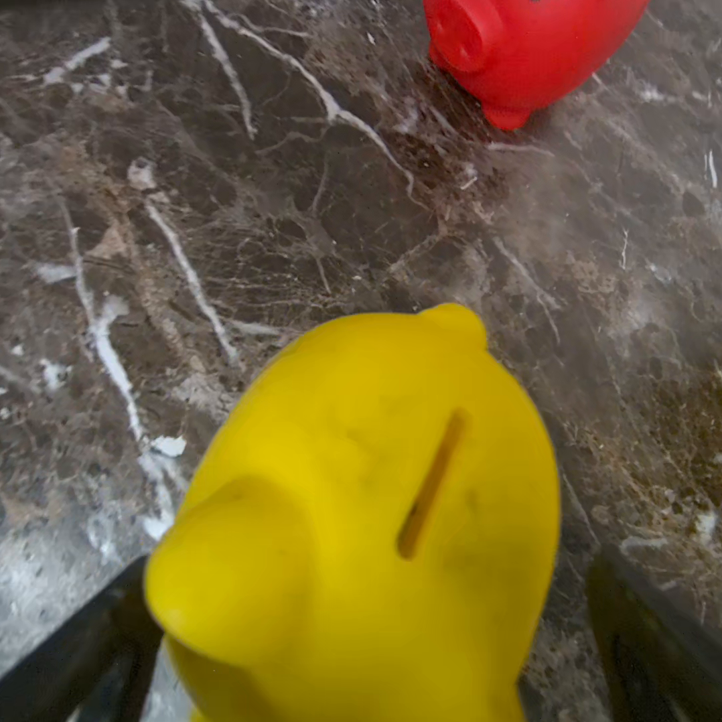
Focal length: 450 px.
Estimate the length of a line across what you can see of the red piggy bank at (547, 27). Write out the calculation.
Physical span ~ 9.5 cm
Endpoints: (429, 27), (633, 27)
Span in pixels = 633 - 429 = 204 px
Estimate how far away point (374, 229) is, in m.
0.226
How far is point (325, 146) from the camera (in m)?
0.237
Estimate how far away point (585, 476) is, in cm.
20.5
